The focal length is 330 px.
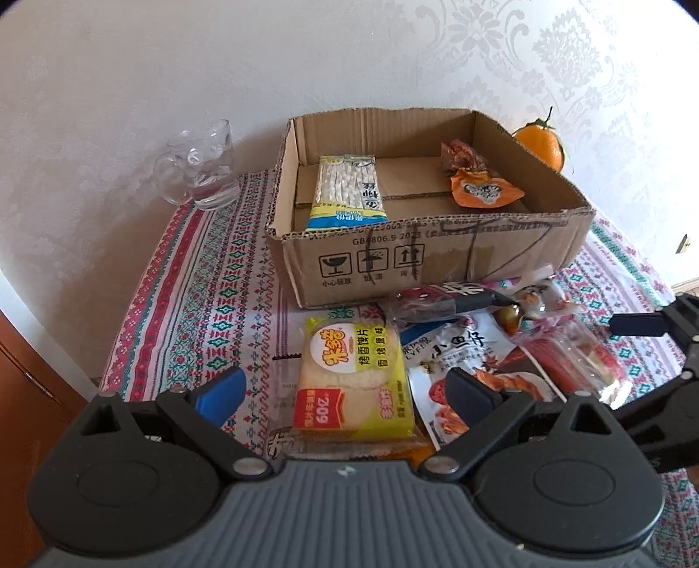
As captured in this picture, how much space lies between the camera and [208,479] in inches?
2.08

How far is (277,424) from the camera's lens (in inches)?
6.97

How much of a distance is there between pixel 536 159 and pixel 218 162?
349 mm

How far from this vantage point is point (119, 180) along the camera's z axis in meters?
0.386

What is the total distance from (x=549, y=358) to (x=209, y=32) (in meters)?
0.473

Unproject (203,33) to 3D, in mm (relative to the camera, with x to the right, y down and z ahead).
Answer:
(-174, -318, 275)

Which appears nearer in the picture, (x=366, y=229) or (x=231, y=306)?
(x=366, y=229)

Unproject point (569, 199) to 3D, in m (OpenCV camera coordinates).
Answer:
(0.197, -0.083, 0.230)

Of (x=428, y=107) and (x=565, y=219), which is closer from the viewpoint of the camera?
(x=565, y=219)

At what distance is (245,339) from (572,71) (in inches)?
23.40

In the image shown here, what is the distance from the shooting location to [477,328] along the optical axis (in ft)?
0.651

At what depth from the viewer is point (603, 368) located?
0.160m

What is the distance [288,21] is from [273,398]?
1.322ft

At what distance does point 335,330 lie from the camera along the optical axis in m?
0.189

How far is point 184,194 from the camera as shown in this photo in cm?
36.1

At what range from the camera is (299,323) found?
0.237 meters

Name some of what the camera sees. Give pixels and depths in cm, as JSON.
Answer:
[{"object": "counter", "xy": [205, 306], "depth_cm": 25.5}]

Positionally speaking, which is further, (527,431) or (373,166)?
(373,166)
